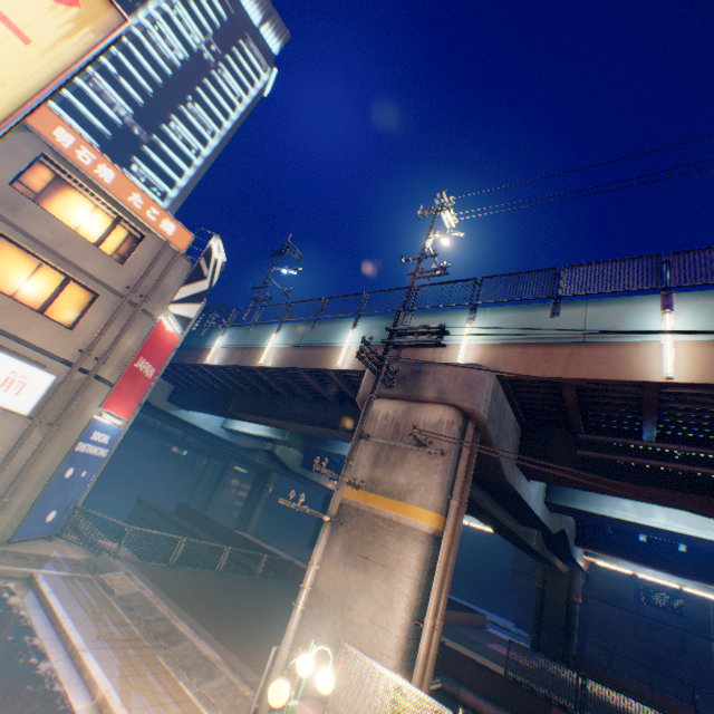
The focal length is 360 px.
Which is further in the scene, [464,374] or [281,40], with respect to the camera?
[281,40]

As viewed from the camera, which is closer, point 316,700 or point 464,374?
point 316,700

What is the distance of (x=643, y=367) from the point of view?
338 inches

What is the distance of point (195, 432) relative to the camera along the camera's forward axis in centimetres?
3172

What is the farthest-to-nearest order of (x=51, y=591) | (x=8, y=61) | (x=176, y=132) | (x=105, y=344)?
(x=176, y=132), (x=105, y=344), (x=51, y=591), (x=8, y=61)

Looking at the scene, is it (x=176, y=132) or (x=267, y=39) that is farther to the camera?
(x=267, y=39)

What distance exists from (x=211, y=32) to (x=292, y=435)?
53.1m

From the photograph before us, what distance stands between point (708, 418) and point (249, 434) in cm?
2871

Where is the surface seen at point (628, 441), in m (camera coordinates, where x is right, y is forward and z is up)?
(8.03, 10.55, -2.49)

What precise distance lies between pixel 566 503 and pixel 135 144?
50408mm

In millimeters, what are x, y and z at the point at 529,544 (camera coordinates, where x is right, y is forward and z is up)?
(9611, 19906, -10482)

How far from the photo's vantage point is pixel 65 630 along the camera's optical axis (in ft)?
26.8

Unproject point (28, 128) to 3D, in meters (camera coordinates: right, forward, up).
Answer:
(-10.55, 11.47, 7.33)

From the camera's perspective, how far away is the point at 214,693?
769cm

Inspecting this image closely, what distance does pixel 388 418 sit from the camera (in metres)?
10.8

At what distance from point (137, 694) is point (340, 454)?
55.9 ft

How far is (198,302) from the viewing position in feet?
58.4

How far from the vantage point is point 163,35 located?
4125 centimetres

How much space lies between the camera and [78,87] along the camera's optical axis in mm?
35062

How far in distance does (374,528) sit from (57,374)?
11425 millimetres

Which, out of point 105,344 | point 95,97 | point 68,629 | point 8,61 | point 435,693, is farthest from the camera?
point 95,97

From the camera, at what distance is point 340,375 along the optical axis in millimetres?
15523

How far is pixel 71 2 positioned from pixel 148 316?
1161 cm
